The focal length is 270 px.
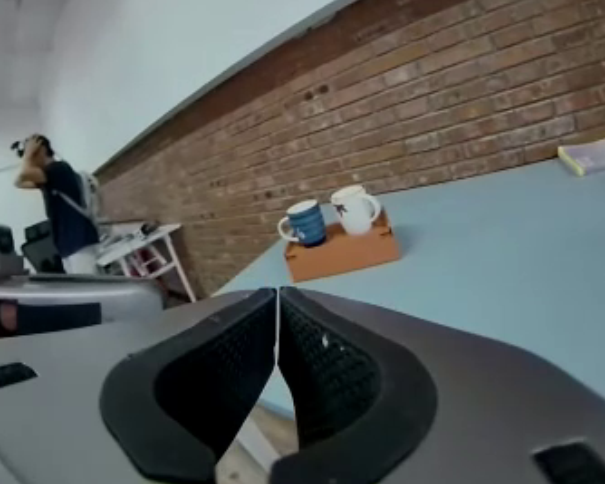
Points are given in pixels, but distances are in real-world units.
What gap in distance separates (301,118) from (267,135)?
19.4 centimetres

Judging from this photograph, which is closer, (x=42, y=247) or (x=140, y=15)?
(x=140, y=15)

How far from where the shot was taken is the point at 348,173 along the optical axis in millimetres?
1010

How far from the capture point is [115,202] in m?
2.438

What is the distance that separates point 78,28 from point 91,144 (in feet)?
3.429

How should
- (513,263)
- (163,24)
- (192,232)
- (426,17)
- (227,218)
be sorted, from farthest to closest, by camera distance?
(192,232) → (227,218) → (163,24) → (426,17) → (513,263)

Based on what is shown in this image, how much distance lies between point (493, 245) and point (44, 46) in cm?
405.4

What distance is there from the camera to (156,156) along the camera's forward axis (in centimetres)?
164.5

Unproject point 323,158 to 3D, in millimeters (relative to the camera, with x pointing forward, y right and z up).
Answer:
(1032, 85, 319)

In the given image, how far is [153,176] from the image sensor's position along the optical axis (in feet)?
5.826

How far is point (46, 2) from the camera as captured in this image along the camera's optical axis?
3.948 ft

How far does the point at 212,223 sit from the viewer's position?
1.619 metres

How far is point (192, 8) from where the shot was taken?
0.806 meters

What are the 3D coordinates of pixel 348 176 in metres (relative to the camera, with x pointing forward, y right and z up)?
(1.017, 0.178, 0.241)

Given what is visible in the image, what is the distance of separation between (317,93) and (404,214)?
0.537m

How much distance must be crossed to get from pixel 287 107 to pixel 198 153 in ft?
2.180

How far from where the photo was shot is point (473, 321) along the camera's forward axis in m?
0.372

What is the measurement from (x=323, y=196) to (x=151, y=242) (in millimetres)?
1219

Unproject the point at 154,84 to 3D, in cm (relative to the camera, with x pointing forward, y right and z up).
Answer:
(114.3, -78.3, 79.2)

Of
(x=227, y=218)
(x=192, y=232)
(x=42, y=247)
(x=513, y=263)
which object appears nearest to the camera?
(x=513, y=263)

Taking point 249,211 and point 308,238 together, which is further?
point 249,211

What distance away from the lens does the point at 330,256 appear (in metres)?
0.609

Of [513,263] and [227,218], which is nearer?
[513,263]
